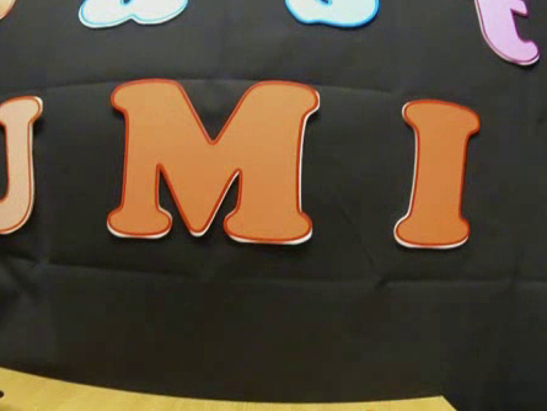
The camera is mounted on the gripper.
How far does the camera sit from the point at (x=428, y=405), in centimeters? It's roughly 66.3cm from the lens.
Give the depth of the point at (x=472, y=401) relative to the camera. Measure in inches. 27.2in from the camera.
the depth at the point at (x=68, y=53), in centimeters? Depth: 66.6cm.
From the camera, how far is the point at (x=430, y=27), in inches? I'd say 27.4in.
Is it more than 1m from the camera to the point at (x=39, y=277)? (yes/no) No.
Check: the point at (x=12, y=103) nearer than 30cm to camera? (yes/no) No.
